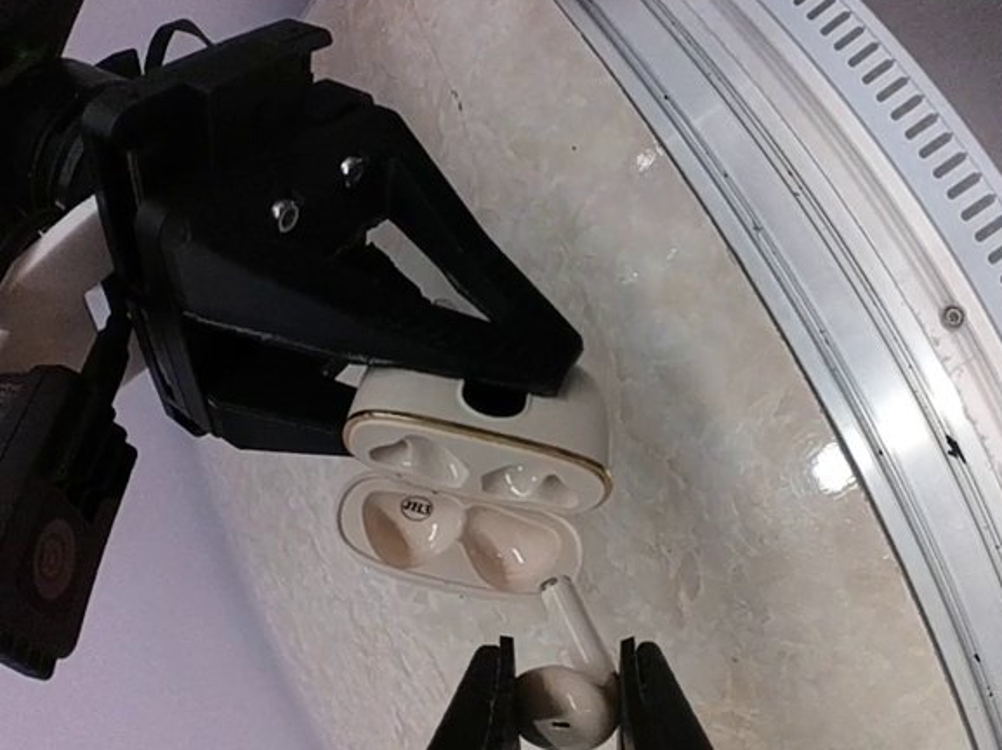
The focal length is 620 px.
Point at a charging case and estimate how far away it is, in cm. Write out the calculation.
Pixel: (469, 493)
Edges: (349, 482), (612, 482)
Size in the image = 612 - 349 = 263 px
True size: about 5.5 cm
Distance from the camera = focal length * true size / size in the image = 620 * 5.5 / 263 = 13.0 cm
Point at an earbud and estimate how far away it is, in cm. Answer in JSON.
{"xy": [565, 703], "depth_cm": 8.6}
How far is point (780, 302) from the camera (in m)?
0.28
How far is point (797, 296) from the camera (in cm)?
27.2
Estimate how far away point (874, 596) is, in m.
0.26
